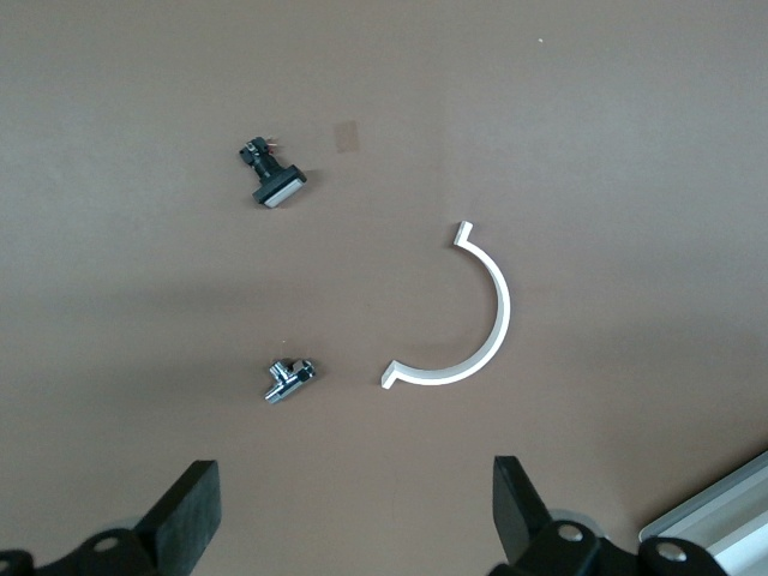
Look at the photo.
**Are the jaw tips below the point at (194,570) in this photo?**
no

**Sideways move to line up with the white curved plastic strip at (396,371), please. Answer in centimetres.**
right by 1.9

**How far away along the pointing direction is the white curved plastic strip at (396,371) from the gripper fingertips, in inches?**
12.8

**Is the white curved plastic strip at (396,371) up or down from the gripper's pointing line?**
down

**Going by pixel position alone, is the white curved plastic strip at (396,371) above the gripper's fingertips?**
yes

